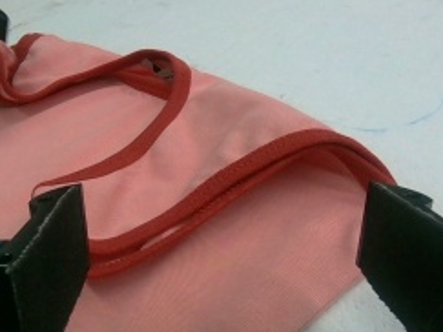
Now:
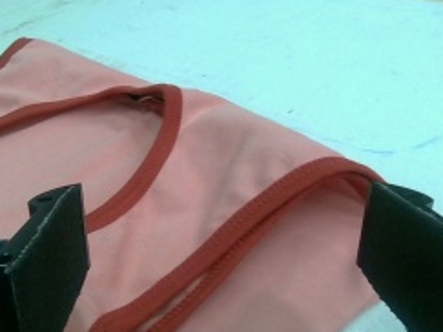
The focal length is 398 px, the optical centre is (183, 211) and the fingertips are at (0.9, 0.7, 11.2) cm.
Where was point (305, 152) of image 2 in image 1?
[294, 123]
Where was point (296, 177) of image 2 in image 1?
[281, 144]
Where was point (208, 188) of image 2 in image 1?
[202, 152]
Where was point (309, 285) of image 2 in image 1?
[298, 256]
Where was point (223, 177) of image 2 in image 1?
[217, 143]
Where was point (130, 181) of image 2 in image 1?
[133, 142]
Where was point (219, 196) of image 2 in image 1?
[209, 158]
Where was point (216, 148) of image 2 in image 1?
[215, 116]
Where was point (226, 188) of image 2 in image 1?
[217, 151]
